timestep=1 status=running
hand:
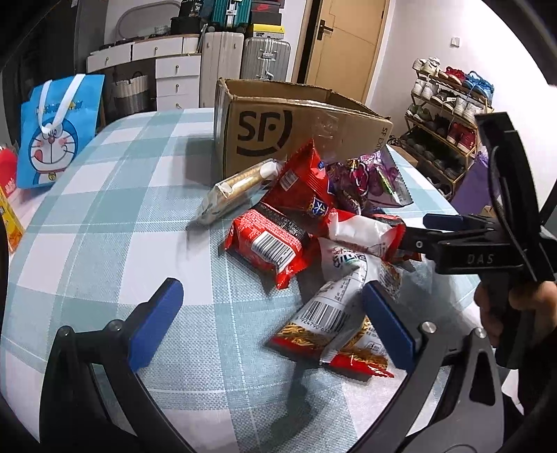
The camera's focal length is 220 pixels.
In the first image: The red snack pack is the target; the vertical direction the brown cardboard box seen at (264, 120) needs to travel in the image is down.
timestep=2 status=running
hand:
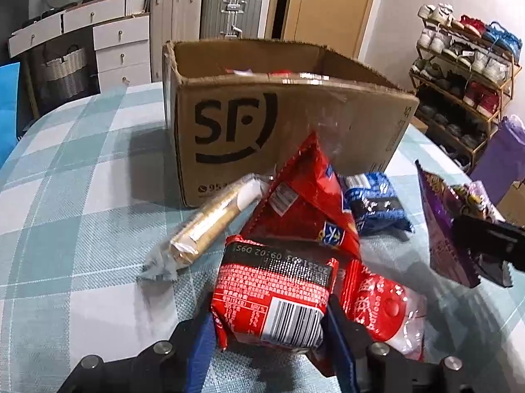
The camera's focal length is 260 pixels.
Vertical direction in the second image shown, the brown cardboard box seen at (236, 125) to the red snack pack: down.
